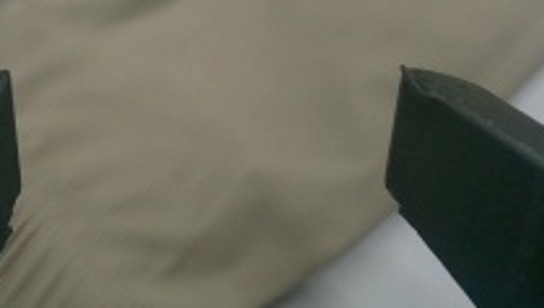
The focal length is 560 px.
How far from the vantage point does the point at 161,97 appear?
0.604 ft

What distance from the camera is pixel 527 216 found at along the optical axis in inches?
3.18

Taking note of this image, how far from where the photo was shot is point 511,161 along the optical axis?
0.270 feet

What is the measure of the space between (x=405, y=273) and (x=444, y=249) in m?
0.063

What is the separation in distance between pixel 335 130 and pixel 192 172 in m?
0.045

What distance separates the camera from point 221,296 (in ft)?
0.503

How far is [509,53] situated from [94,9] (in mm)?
144

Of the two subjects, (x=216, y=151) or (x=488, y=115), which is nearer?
(x=488, y=115)

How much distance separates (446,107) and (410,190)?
17 millimetres

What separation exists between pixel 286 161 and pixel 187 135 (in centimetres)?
3.2

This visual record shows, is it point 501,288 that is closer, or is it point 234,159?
point 501,288

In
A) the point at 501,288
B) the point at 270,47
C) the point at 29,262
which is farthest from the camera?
the point at 270,47

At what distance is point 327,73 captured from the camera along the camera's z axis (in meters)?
0.188

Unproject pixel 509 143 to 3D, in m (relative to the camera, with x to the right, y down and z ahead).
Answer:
(0.031, -0.002, 0.083)

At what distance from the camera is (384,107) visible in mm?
181

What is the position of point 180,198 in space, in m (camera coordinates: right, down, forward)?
(-0.028, 0.013, 0.167)

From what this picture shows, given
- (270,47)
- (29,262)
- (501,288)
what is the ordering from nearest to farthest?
(501,288)
(29,262)
(270,47)

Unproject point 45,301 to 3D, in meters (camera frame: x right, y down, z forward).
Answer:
(-0.063, 0.041, 0.150)

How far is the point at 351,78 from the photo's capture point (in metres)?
0.187

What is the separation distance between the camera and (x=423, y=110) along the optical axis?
0.324ft

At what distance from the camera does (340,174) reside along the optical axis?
170mm

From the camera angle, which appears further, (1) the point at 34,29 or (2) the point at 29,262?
(1) the point at 34,29
